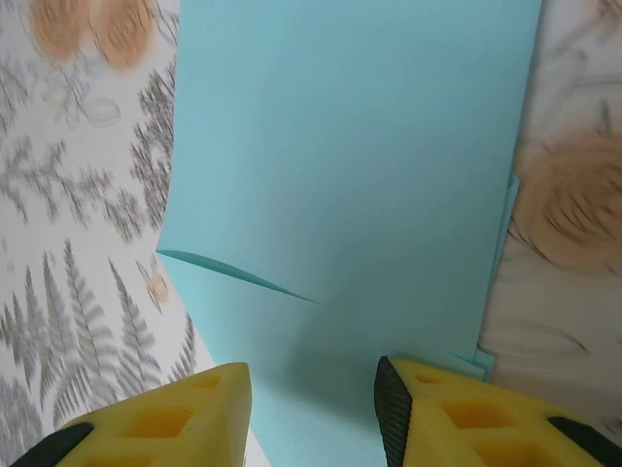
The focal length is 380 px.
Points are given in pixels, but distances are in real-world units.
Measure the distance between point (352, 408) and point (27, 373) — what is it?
0.174 meters

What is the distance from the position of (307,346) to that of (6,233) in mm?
169

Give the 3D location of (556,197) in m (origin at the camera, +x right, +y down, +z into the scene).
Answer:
(0.047, -0.007, 0.073)

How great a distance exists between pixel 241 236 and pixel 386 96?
5.5 cm

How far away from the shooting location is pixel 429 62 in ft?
0.266

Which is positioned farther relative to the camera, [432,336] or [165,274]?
[165,274]

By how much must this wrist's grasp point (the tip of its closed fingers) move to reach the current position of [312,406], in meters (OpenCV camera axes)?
(-0.002, 0.012, 0.011)

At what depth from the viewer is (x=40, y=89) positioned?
0.512 feet

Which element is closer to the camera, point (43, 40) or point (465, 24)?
point (465, 24)

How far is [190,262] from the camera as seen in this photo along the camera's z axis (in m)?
0.121

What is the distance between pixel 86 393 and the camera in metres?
0.160

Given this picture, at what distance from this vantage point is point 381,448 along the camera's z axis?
0.096 meters

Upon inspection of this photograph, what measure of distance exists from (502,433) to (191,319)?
9.6 centimetres

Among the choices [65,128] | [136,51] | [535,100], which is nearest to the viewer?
[535,100]

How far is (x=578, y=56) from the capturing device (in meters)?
0.070

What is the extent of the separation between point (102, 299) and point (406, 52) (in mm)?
139

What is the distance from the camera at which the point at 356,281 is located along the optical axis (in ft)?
0.308

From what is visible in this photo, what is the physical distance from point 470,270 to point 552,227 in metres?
0.018

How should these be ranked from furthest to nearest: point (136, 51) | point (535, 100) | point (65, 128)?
point (65, 128)
point (136, 51)
point (535, 100)

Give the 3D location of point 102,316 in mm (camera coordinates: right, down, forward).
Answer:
(-84, 33, 150)

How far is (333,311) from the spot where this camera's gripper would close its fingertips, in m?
0.017

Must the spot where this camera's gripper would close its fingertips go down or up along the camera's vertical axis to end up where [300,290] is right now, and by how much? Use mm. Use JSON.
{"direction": "up", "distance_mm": 20}

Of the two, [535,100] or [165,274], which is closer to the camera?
[535,100]

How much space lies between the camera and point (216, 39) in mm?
108

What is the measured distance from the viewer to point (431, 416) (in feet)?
0.209

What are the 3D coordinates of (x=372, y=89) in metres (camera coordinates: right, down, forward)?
(0.014, -0.033, 0.088)

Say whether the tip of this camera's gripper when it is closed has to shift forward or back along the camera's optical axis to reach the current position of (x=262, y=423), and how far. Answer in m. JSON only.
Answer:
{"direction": "forward", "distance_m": 0.020}
